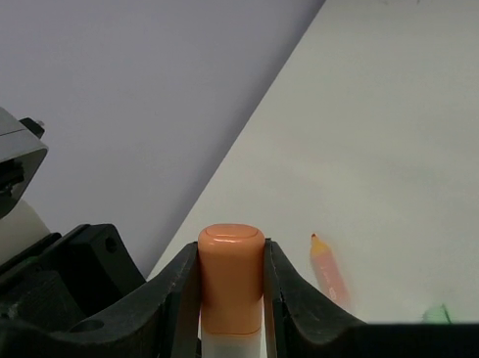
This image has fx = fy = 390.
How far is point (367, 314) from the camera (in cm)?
34.6
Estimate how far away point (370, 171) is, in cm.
41.5
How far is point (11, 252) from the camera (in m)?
0.159
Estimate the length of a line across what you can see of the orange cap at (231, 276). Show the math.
Actual size ~ 4.2 cm
Edges: (231, 224), (231, 334)
Size in pixels = 334 - 224 = 110 px
